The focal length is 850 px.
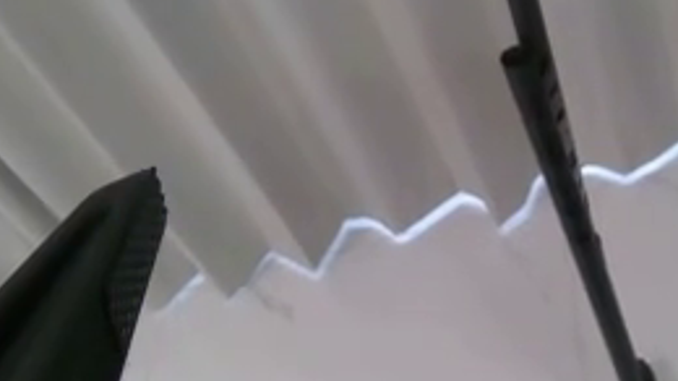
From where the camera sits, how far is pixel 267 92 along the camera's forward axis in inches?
53.73

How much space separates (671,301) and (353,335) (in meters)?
0.522

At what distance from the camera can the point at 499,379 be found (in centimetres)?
125.8

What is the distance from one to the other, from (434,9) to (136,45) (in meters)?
0.442

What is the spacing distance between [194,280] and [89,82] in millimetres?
477

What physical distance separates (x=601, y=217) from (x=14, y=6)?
95.4cm

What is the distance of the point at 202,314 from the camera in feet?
5.271

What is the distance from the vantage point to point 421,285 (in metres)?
1.445

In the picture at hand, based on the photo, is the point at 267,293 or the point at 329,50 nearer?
the point at 329,50

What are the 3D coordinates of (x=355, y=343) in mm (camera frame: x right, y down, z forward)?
(30, 259, 1417)

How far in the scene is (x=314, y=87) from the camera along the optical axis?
134.7cm

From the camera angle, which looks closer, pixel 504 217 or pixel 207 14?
pixel 207 14

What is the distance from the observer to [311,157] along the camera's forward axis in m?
1.457

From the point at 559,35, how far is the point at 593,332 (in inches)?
17.97

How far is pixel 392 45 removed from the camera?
129.2 centimetres

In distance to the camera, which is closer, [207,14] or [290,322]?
[207,14]

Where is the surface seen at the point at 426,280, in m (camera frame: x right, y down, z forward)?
(0.152, 0.158, 1.449)

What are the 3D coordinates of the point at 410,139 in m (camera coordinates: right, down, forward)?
(0.122, -0.083, 1.421)

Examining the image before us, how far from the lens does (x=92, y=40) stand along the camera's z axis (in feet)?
4.220

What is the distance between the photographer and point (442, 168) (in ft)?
4.818

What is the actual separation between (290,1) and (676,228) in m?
0.698
